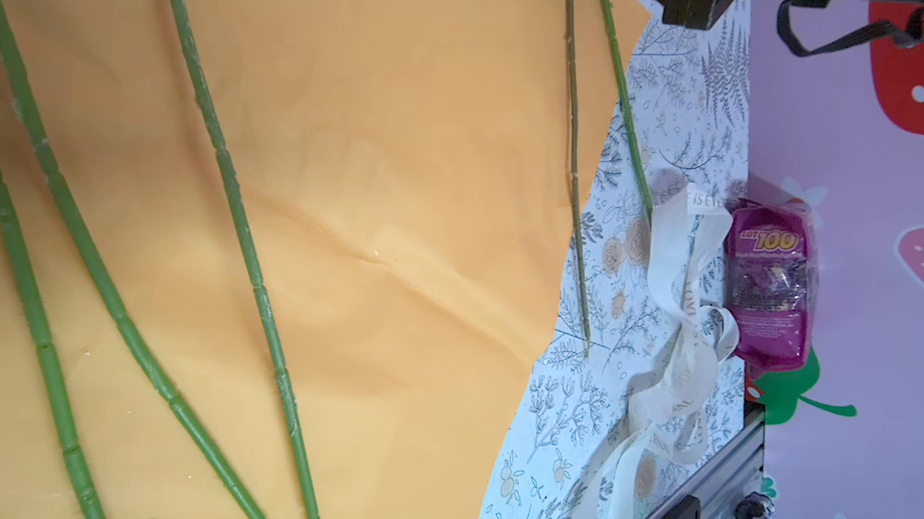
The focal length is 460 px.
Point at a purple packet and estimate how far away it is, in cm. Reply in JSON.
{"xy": [770, 276], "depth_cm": 45.7}
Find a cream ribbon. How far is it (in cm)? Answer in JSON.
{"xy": [683, 306], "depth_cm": 43.6}
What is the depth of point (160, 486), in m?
0.183
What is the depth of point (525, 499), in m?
0.320
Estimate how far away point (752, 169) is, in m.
0.551
